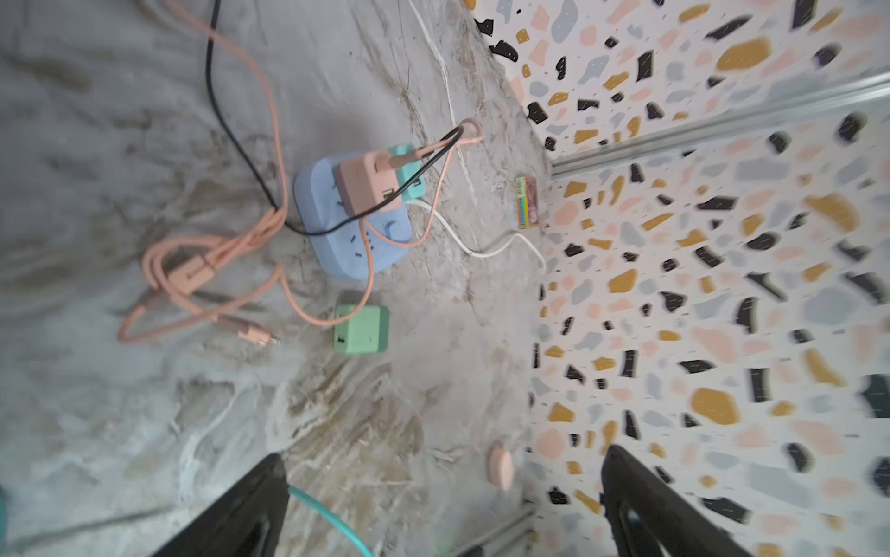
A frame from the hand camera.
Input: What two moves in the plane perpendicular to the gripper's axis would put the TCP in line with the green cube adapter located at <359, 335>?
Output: 7.1 cm to the left, then 7.1 cm down
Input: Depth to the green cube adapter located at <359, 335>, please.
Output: 27.7 cm
